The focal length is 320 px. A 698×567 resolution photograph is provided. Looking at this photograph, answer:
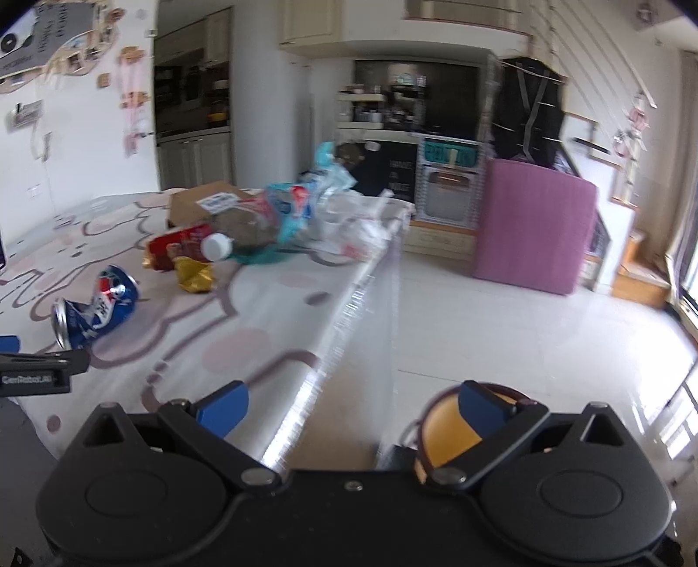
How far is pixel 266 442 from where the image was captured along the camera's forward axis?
0.602 ft

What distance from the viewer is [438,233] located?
2.138 meters

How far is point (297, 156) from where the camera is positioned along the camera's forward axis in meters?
2.387

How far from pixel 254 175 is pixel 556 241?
86.24 inches

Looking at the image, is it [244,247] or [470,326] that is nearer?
[244,247]

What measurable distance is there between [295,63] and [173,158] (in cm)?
138.5

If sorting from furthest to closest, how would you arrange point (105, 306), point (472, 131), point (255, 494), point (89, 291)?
1. point (472, 131)
2. point (89, 291)
3. point (105, 306)
4. point (255, 494)

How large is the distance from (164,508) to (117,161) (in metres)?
1.533

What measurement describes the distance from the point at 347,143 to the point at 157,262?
2.036 meters

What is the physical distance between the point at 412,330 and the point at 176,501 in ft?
4.993

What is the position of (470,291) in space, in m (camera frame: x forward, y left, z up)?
(1.860, -0.685, 0.070)

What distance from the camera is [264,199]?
410mm

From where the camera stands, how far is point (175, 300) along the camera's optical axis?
1.053 ft

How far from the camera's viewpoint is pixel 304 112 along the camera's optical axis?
7.453ft

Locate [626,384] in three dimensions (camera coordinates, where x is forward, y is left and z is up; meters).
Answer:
(1.164, -1.352, -0.407)

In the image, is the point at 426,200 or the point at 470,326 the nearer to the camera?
the point at 470,326

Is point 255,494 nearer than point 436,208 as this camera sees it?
Yes

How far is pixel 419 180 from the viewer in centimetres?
198.3

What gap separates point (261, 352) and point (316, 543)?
0.224 metres

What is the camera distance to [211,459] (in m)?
0.061

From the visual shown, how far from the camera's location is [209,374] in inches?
9.05

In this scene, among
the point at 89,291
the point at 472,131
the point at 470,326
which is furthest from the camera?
the point at 472,131

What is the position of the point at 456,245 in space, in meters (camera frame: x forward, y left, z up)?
(2.135, -0.684, 0.395)
